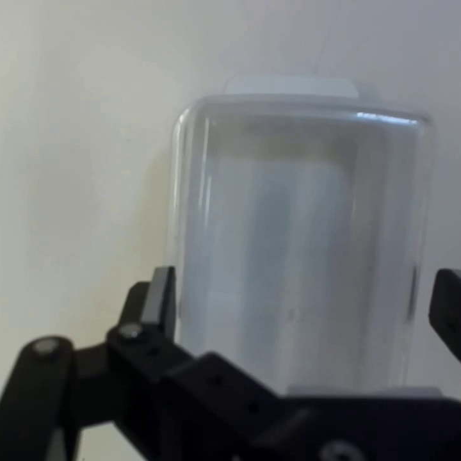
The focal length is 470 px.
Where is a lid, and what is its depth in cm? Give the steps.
Pixel: (303, 165)
Edges: (170, 228), (420, 242)
Size in the image = √((420 - 170)² + (242 - 228)²) = 250 px
Physical size ≈ 12.2 cm
Distance from the camera = focal length · physical size / size in the image = 470 · 12.2 / 250 = 22.9 cm
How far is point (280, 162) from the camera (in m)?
0.223
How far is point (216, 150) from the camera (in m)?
0.223
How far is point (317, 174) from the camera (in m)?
0.223
